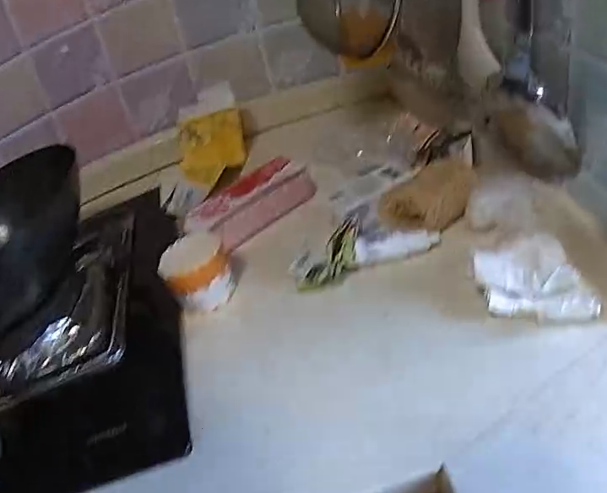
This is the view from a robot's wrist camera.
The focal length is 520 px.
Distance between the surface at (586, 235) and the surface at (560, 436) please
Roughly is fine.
Approximately 17 cm.

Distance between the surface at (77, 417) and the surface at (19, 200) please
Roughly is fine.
Approximately 27 cm.

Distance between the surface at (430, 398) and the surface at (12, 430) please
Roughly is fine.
Approximately 36 cm.

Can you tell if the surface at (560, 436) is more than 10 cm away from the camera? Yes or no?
Yes

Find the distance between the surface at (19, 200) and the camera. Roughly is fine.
Approximately 52 cm.

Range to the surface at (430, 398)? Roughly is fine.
About 32 cm.

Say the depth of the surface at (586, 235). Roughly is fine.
37 cm from the camera.

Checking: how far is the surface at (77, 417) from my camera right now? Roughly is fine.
I'd say 38 cm.

